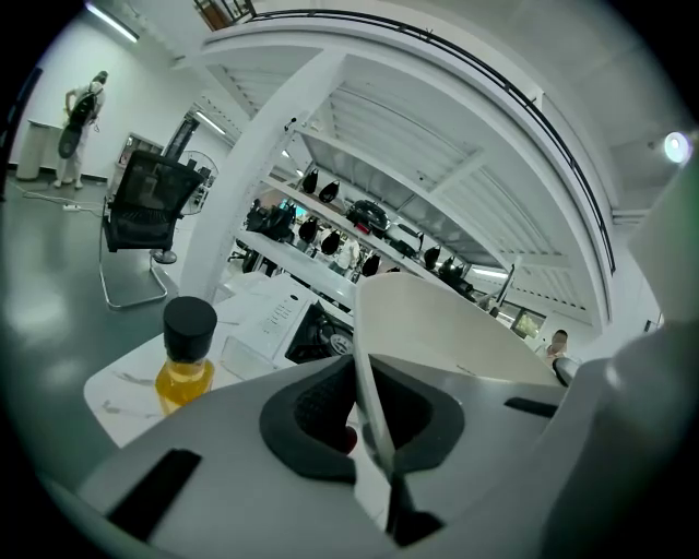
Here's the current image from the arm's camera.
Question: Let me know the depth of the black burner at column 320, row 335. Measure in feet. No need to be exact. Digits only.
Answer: 1

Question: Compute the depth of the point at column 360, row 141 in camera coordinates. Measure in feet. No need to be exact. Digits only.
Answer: 8

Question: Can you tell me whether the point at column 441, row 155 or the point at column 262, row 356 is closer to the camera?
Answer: point at column 262, row 356

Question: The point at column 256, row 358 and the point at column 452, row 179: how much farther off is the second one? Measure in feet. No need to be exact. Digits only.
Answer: 5

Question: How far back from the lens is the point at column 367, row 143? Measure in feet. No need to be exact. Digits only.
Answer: 7

